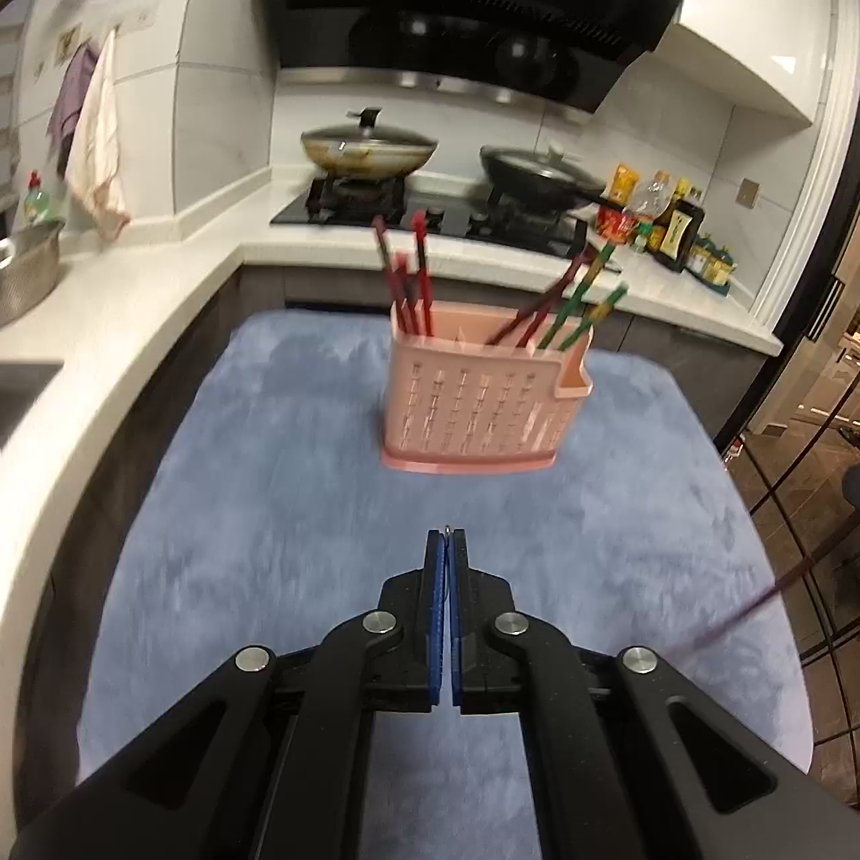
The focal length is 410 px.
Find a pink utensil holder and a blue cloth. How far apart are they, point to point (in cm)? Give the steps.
Pink utensil holder: pixel (469, 406), depth ~ 34.8 cm
Blue cloth: pixel (272, 526), depth ~ 32.5 cm
Difference in the image plane ~ 19.8 cm
Depth difference = 34.8 - 32.5 = 2.3 cm
Total distance = sqrt(difference in the image plane**2 + depth difference**2) = sqrt(19.8**2 + 2.3**2) = 19.9 cm
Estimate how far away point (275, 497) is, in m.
0.346
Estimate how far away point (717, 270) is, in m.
0.955
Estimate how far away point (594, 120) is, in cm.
92.3
